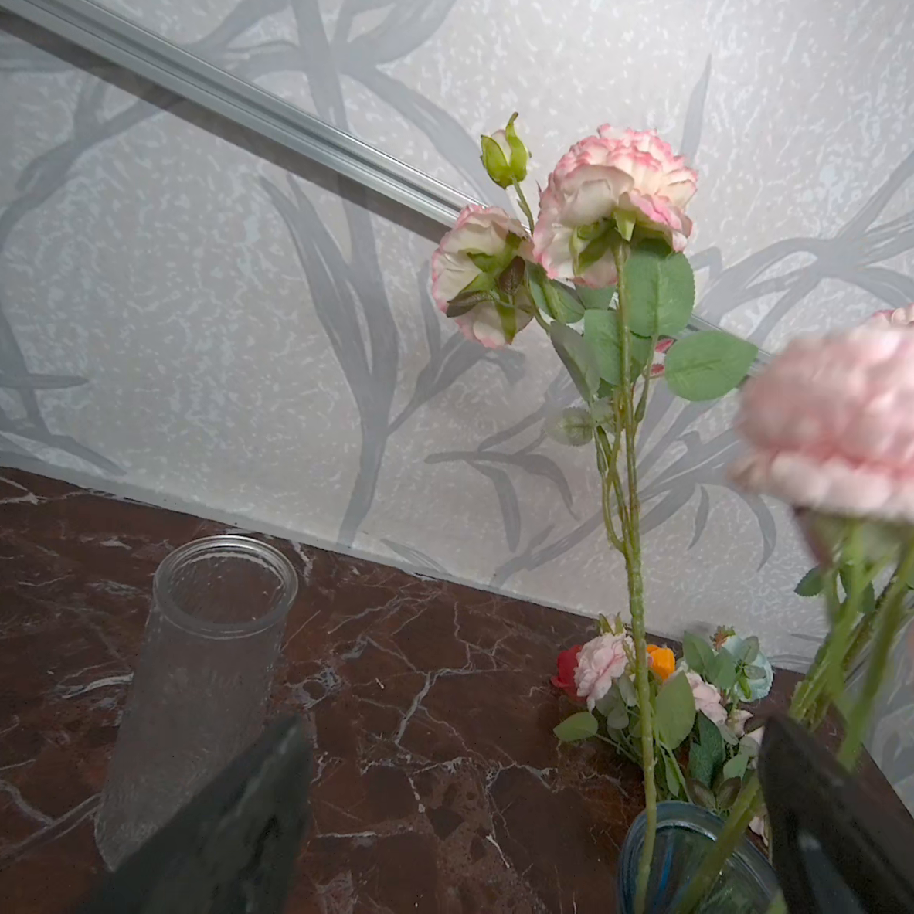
Would the vase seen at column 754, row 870 be right of centre in a horizontally flipped copy of this image?
no
To centre the vase in a zoomed-in view, which direction should the view window pan, right or left?
right
